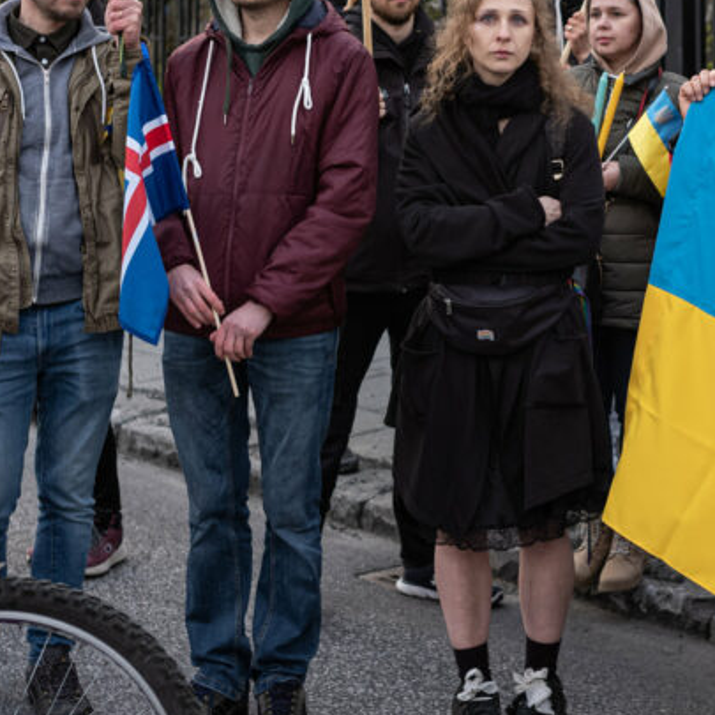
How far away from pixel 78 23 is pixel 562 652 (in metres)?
2.41

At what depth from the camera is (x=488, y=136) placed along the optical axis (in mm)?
4174

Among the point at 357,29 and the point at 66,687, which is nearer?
the point at 66,687

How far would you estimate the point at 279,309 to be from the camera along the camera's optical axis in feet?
13.3

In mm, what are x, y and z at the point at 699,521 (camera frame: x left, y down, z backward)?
(-867, 415, -4000)

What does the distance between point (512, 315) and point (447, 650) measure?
4.55ft

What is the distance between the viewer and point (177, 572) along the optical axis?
5.74 metres

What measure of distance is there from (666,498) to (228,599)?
4.00ft

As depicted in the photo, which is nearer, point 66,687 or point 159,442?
point 66,687

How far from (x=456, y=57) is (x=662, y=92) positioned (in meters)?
0.78

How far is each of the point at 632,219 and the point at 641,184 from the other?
0.21m

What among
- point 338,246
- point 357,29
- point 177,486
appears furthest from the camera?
point 177,486

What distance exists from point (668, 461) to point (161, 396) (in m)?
4.54

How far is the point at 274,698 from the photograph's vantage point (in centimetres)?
424

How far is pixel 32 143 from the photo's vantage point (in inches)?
168

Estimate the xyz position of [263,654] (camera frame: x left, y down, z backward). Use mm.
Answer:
(251, 796, -4283)

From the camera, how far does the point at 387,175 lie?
17.4 feet

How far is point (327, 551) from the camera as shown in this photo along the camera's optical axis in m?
6.06

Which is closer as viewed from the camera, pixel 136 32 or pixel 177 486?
pixel 136 32

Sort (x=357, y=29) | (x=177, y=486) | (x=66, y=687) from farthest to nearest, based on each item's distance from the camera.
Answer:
1. (x=177, y=486)
2. (x=357, y=29)
3. (x=66, y=687)

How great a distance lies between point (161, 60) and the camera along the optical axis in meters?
11.5

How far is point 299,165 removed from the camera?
4135 mm

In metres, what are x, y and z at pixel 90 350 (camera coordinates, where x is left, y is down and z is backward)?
(0.74, -0.02, -4.38)
